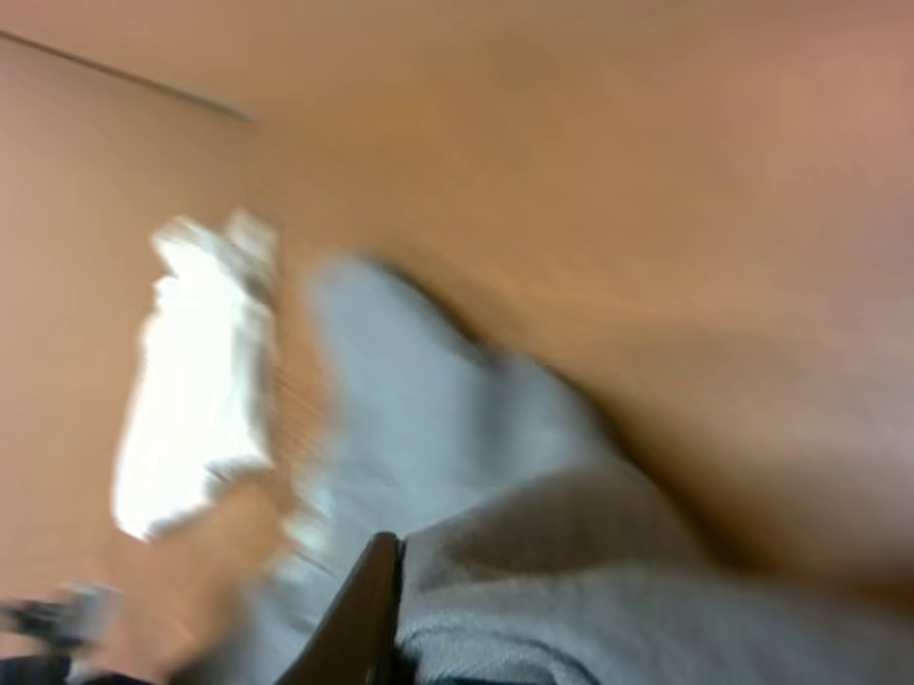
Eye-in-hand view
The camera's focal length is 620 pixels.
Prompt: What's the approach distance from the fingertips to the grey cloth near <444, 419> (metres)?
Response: roughly 0.218 metres

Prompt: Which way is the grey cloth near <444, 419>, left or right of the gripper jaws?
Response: right

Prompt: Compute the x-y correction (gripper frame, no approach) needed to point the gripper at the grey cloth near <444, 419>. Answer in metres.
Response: right 0.019 metres, down 0.109 metres

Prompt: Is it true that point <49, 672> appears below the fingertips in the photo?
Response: yes

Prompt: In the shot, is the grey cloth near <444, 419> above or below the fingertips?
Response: above

